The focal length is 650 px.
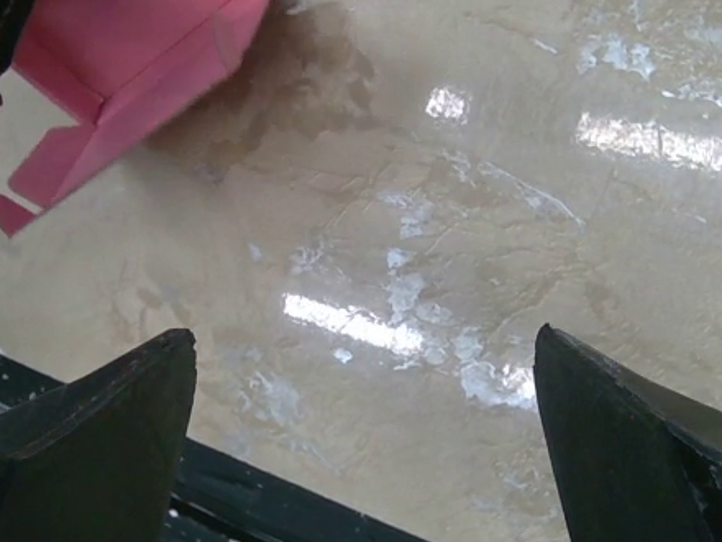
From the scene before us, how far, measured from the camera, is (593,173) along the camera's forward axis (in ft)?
0.861

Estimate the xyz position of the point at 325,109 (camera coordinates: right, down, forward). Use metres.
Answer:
(-0.017, -0.078, 0.310)

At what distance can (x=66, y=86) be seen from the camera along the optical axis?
34.2cm

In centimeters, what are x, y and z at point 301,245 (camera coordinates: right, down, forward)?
(-2.9, -1.3, 31.9)

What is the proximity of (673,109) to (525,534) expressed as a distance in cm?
18.8

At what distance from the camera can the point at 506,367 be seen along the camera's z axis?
0.280 m

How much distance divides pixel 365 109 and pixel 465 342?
11.7 centimetres

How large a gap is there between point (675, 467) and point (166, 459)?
9.2cm

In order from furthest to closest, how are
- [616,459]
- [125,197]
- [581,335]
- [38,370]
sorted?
[38,370] → [125,197] → [581,335] → [616,459]

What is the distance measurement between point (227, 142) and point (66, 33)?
10.1 centimetres

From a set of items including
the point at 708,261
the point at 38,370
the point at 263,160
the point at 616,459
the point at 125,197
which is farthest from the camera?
the point at 38,370

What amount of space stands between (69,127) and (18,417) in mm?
300

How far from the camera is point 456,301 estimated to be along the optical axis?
288 mm

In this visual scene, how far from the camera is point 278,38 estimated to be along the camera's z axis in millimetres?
319

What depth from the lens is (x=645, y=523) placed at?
0.288 ft

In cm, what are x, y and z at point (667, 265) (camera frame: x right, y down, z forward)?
(12.1, -0.2, 25.3)

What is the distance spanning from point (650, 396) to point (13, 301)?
0.402 meters

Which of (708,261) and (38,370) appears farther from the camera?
(38,370)

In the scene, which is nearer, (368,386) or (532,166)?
(532,166)

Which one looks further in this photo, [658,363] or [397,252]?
[397,252]

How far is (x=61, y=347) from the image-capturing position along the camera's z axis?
0.388 m

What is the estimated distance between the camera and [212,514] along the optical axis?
346 mm

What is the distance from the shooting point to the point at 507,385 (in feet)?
0.920
